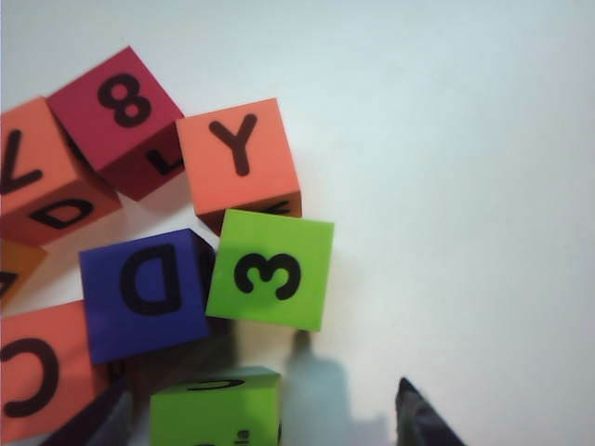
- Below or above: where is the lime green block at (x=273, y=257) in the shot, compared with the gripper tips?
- Above
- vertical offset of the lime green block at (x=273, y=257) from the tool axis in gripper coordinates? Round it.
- Down: 1 inch
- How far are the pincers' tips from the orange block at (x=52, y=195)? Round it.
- 7 inches
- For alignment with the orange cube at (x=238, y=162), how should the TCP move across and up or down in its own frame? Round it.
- Left: 1 inch, up: 0 inches
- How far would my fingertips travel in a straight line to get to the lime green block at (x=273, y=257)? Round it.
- 4 inches
